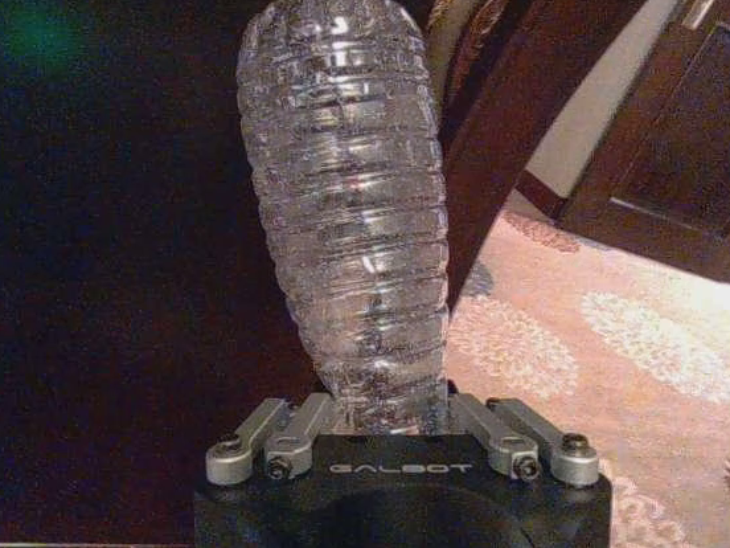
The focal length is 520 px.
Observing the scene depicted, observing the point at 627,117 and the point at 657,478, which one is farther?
the point at 627,117

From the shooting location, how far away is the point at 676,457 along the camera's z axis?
1.00m

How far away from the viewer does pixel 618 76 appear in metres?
1.89

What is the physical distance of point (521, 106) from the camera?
361 millimetres

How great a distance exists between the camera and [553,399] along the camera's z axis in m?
1.02

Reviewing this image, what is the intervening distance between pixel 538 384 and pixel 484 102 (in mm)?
814

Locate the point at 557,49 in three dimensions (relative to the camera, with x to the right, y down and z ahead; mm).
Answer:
(125, -146, 335)

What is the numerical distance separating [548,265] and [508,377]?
0.71m

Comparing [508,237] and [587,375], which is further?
[508,237]

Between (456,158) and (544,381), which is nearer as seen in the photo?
(456,158)

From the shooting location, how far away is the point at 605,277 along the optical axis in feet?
5.63

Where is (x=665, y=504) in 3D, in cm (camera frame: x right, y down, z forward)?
(50.5, 38.7, 86.9)

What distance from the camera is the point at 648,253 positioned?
2.07 meters

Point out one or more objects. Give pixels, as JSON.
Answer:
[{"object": "clear ribbed plastic bottle", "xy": [351, 200]}]

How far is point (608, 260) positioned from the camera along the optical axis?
1.89 metres

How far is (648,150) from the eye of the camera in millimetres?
1868

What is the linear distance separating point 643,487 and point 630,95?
1429mm

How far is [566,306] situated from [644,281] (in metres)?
0.60
